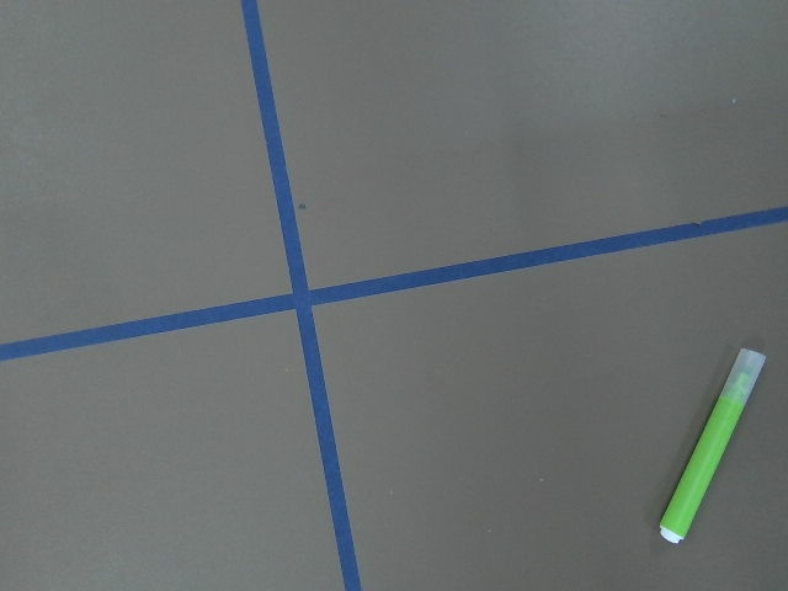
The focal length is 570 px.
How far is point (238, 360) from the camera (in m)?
0.360
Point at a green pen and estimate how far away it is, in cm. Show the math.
Location: (677, 520)
Endpoints: (667, 540), (755, 353)
Apparent span = sqrt((755 - 667)^2 + (540 - 353)^2) = 207 px
Physical span: about 12.9 cm
Distance from the camera = focal length * physical span / apparent span = 570 * 12.9 / 207 = 35.5 cm
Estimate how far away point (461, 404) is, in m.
0.358
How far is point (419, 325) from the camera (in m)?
0.360
